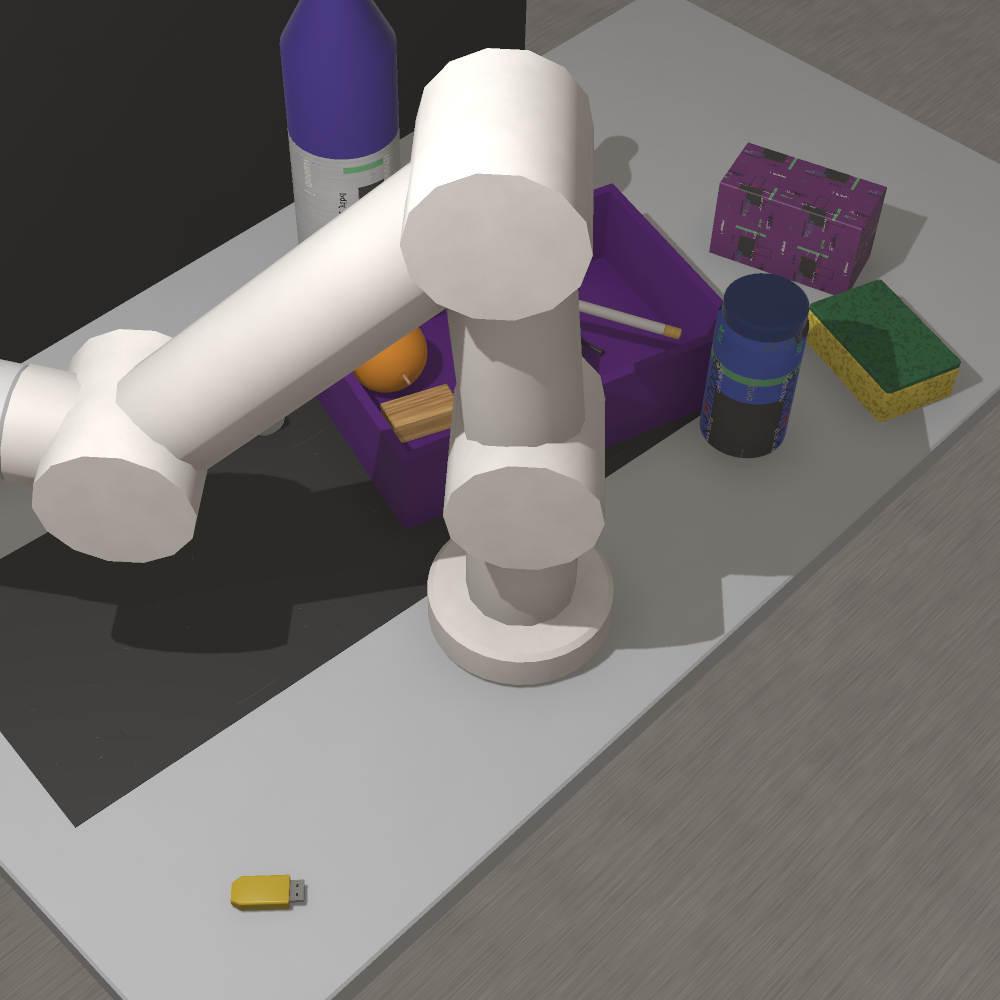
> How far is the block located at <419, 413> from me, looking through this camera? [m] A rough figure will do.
Around 1.3 metres.
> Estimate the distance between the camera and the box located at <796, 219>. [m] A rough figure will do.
Around 1.4 metres.
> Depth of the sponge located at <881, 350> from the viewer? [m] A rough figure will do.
Around 1.3 metres.
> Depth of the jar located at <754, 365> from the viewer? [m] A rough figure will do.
Around 1.2 metres.
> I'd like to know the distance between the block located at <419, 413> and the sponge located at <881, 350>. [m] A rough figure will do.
Around 0.4 metres.
